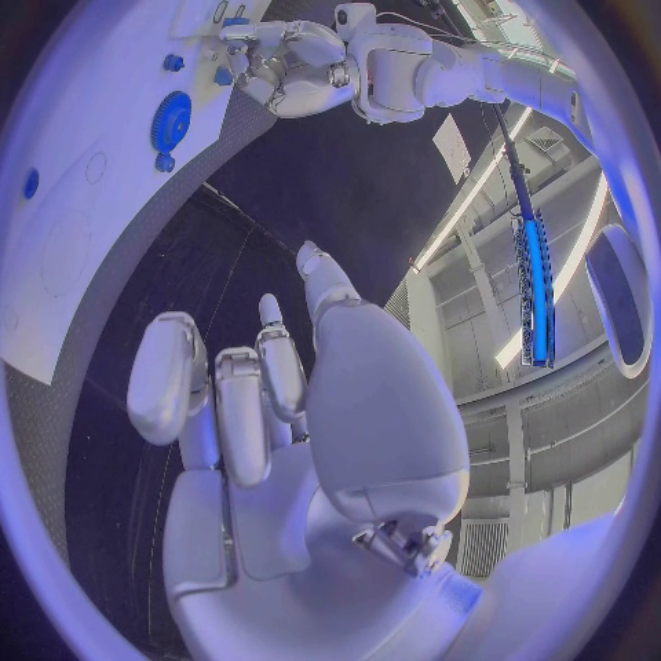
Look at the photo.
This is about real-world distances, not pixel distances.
- distance from point [214, 349] to point [269, 243]: 493 millimetres
- measured depth of point [225, 254]: 731 millimetres
- true distance point [225, 254] to point [473, 409]: 2259 millimetres
- point [473, 409] camera depth: 1452 millimetres
- point [269, 243] camera depth: 881 millimetres
- point [285, 153] depth estimate: 713 millimetres
